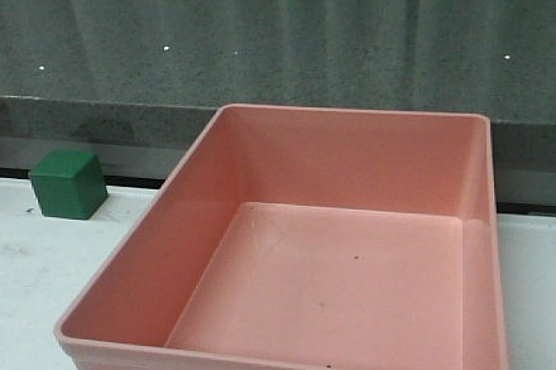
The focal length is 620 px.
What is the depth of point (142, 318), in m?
0.435
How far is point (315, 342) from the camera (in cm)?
46.7
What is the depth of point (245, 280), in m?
0.528
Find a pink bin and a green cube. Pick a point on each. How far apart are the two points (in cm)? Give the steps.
Pink bin: at (312, 243), depth ≈ 56.8 cm
Green cube: at (68, 182), depth ≈ 59.3 cm
Offset in the image plane ≈ 23.8 cm
Depth offset = 59.3 − 56.8 = 2.5 cm
Distance = √(offset in the image plane² + depth offset²) = √(23.8² + 2.5²) = 23.9 cm
